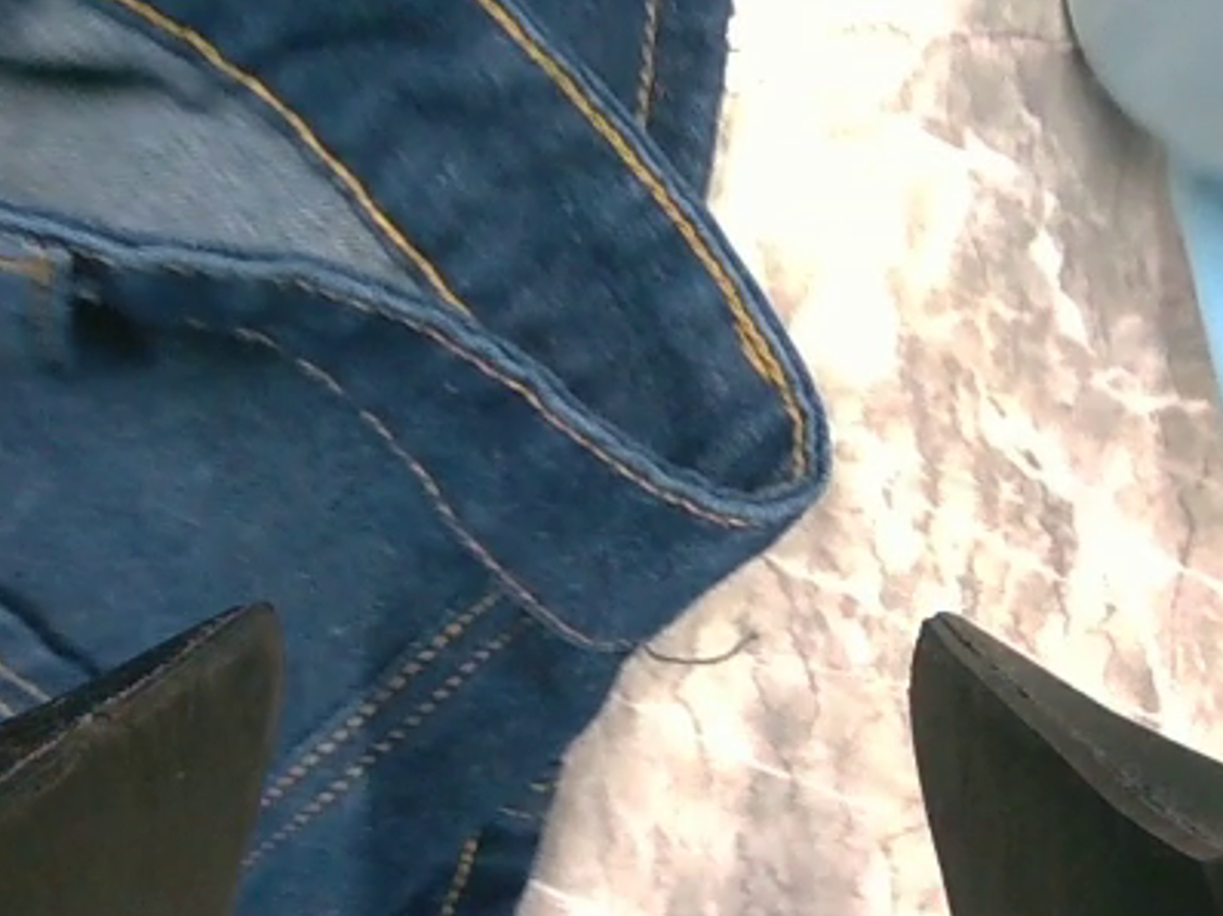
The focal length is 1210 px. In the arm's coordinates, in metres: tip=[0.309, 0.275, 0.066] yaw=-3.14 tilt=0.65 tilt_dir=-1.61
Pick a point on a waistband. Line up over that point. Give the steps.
Waistband: pixel (588, 327)
Where the gripper would land: (590, 529)
Gap right in the image ≈ 0.000 m
Gap up in the image ≈ 0.035 m
Image right, in the arm's axes = (cos(yaw), sin(yaw)) = (cos(-3.14), sin(-3.14)) = (-1.000, -0.002)
Image up, in the arm's axes = (-sin(yaw), cos(yaw)) = (0.002, -1.000)
Move = gap right × image right + gap up × image up = 0.000 × (-1.000, -0.002) + 0.035 × (0.002, -1.000) = (0.000, -0.035) m
Goal = tip + move = (0.309, 0.275) + (0.000, -0.035) = (0.309, 0.240) m
Distance to move = √(0.000² + (-0.035)²) = 0.035 m
Lined up already (within 0.02 m)? 0.035 ≥ 0.02, so no
